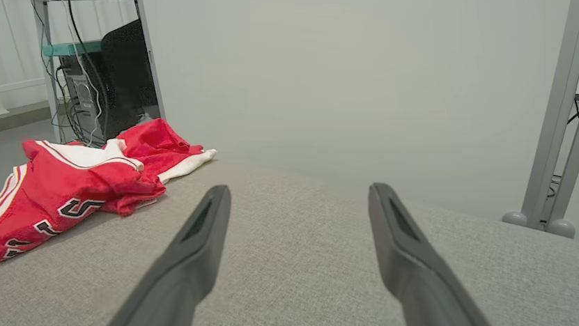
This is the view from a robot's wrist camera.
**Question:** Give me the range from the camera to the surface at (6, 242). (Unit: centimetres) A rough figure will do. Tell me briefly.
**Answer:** The surface at (6, 242) sits 35cm from the camera.

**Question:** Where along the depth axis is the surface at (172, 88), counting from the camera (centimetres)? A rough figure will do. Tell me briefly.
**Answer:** From the lens, the surface at (172, 88) is about 99cm away.

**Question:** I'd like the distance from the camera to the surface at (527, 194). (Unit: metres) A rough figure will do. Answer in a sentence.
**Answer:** Seen from the camera, the surface at (527, 194) lies at a depth of 0.59m.

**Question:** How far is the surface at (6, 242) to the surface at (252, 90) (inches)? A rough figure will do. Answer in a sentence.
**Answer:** In the real scene, the surface at (6, 242) and the surface at (252, 90) are separated by 23in, point to point.

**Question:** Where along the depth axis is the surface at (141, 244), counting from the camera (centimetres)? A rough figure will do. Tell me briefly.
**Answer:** The depth of the surface at (141, 244) is 35cm.

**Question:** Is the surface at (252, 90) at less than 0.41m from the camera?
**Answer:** No

